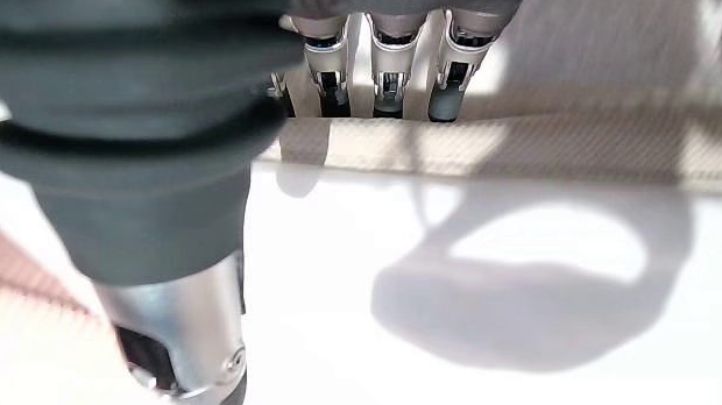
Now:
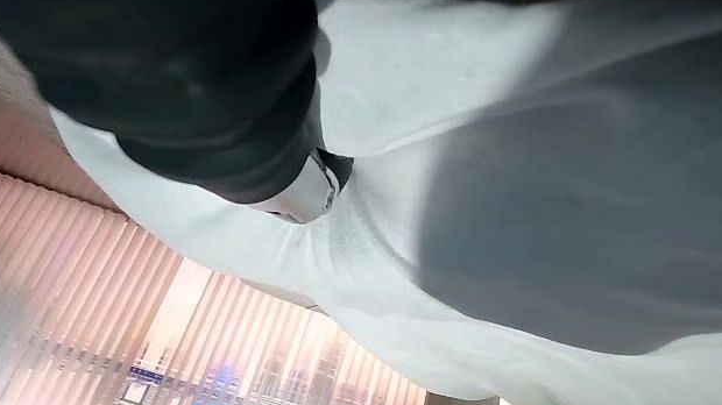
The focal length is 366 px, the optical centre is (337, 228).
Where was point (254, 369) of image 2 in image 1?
out of view
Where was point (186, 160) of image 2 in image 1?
on the gripper
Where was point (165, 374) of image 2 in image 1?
out of view
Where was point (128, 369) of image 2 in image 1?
out of view
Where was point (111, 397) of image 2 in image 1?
out of view
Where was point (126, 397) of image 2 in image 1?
out of view
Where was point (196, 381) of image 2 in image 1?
out of view
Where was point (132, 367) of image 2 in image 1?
out of view
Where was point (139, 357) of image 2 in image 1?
out of view
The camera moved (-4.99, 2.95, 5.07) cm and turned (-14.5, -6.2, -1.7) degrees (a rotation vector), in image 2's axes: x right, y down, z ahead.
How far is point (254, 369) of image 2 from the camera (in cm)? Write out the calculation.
Same point in image 1: out of view, so can't triangulate
Depth by eye ≈ 151.0 cm
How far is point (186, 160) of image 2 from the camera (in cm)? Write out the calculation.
Same point in image 1: it moves with the camera, so can't triangulate
Depth by eye ≈ 6.8 cm
